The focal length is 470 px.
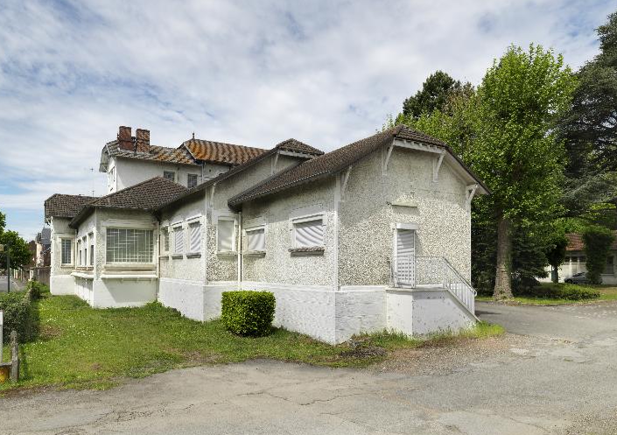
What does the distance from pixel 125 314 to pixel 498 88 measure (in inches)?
813

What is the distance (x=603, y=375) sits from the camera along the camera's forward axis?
9.37 metres

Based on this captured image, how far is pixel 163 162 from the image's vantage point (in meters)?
34.6

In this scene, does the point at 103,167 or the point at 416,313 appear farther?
the point at 103,167

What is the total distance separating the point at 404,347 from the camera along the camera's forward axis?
39.7 ft

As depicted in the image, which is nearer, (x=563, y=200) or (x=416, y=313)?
(x=416, y=313)

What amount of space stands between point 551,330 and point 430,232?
498 cm

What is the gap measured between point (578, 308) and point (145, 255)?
65.4ft

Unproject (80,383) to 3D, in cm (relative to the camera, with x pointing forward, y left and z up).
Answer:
(878, 433, -315)

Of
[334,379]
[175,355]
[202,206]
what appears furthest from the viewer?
[202,206]

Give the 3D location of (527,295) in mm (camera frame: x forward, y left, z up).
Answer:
(27148, -12517, -4464)

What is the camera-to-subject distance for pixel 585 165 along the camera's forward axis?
32.3 meters

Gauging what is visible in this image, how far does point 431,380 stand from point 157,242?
16.0 meters

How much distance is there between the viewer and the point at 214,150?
122 feet

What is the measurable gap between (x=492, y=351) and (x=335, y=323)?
3.94 m

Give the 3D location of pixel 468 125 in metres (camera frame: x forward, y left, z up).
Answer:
(29.30, -9.88, 5.67)

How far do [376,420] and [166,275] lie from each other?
50.8 ft

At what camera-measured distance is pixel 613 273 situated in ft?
138

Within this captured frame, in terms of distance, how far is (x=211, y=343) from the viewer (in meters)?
12.8

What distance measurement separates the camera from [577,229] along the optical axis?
3983cm

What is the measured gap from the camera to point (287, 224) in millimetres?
14652

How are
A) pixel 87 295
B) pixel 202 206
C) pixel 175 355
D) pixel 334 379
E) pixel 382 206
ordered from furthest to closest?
pixel 87 295 → pixel 202 206 → pixel 382 206 → pixel 175 355 → pixel 334 379

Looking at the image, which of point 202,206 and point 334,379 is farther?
point 202,206
